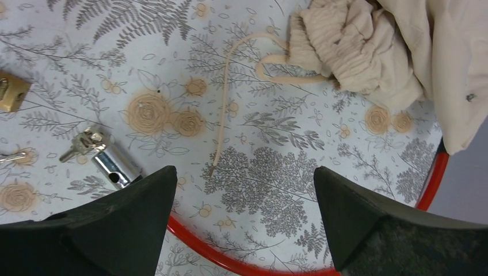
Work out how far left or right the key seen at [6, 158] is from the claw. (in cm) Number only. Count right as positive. -21.9
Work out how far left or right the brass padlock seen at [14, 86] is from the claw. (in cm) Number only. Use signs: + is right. -20.2
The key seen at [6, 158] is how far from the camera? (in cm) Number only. 22.5
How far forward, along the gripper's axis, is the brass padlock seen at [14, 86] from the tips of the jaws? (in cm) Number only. 9.3
